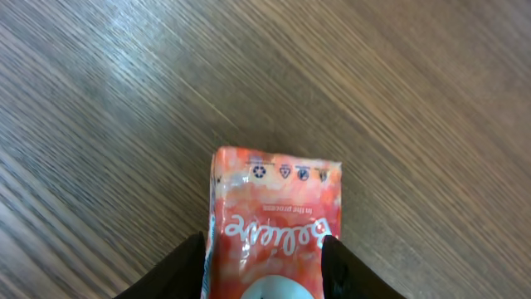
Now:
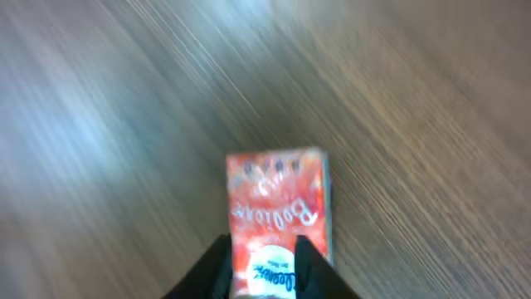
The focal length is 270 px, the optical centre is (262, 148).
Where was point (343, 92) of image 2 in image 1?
[333, 92]
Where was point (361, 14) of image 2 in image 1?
[333, 7]
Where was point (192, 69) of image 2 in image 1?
[131, 76]
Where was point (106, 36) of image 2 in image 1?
out of view
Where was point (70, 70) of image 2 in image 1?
out of view
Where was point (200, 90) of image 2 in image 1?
[148, 104]
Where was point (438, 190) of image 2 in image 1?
[439, 184]
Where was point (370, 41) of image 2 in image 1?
[348, 35]
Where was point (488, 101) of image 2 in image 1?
[457, 91]
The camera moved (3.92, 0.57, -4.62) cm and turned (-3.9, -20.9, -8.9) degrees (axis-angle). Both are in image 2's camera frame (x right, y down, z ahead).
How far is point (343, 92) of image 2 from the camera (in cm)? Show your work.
Match in image 1: (333, 92)
Lens distortion: small
Without the rotation = (333, 92) rotated by (3.9, 20.9, 8.9) degrees = (470, 82)
Parallax in x = 470 − 343 = 127 px
Pixels from centre = 470 − 262 = 208 px
Depth = (focal length × move right − pixels from centre × move ahead) / parallax = (270 × 3.92 − 208 × (-4.62)) / 127 = (1058.4 − (-960.96)) / 127 = 2019.36 / 127 = 15.9 cm
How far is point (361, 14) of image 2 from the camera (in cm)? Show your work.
Match in image 1: (333, 7)
Lens distortion: small
Without the rotation = (333, 7) rotated by (3.9, 20.9, 8.9) degrees = (493, -26)
Parallax in x = 493 − 361 = 132 px
Pixels from centre = 493 − 262 = 231 px
Depth = (focal length × move right − pixels from centre × move ahead) / parallax = (270 × 3.92 − 231 × (-4.62)) / 132 = (1058.4 − (-1067.22)) / 132 = 2125.62 / 132 = 16.1 cm
